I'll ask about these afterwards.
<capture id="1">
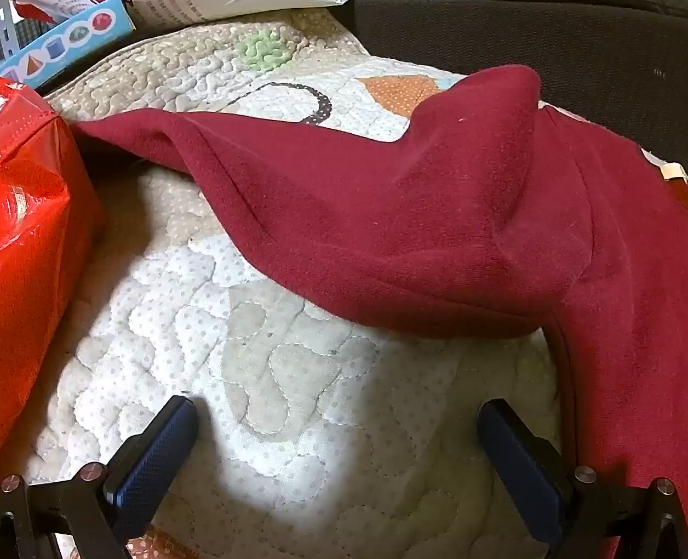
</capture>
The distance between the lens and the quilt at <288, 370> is 4 inches.
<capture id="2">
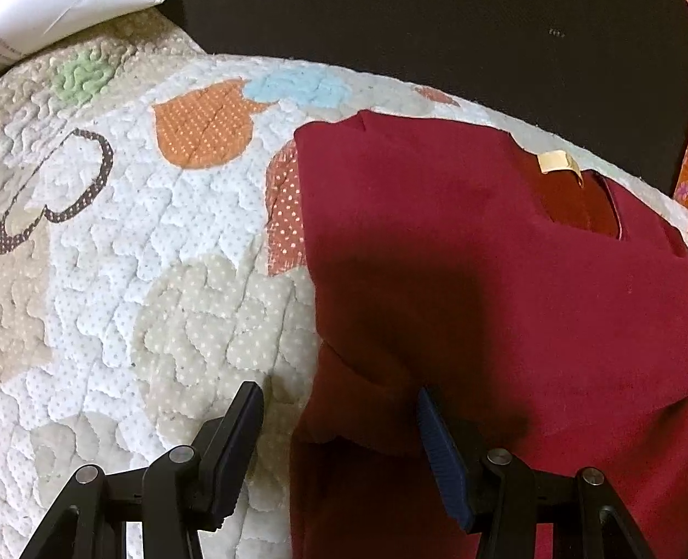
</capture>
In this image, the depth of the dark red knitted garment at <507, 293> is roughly 6 inches.
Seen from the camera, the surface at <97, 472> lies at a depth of 2 inches.
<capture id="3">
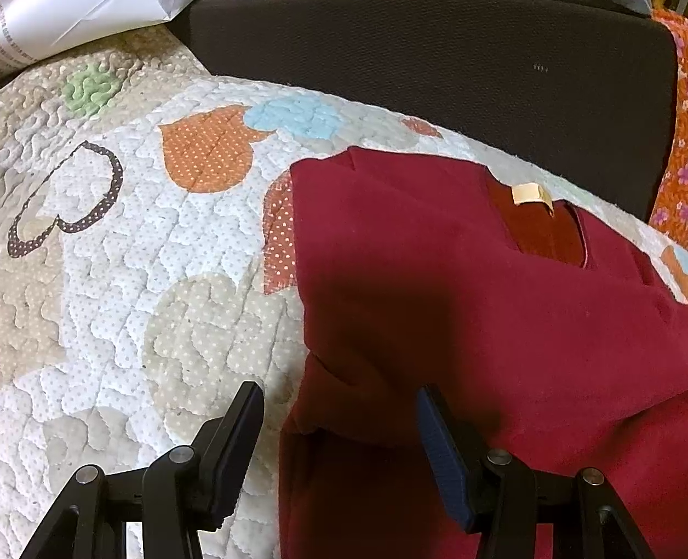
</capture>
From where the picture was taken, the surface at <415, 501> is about 5 inches away.
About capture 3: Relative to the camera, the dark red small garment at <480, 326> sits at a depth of 6 inches.
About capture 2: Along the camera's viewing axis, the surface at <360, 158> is 6 inches out.
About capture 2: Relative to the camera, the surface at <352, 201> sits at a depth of 6 inches.
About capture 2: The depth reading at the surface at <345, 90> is 10 inches.
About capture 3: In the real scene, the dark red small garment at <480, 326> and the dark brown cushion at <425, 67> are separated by 11 inches, point to point.
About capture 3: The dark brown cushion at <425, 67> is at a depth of 11 inches.
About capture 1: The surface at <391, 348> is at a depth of 4 inches.
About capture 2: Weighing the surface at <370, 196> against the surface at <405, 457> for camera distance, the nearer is the surface at <405, 457>.
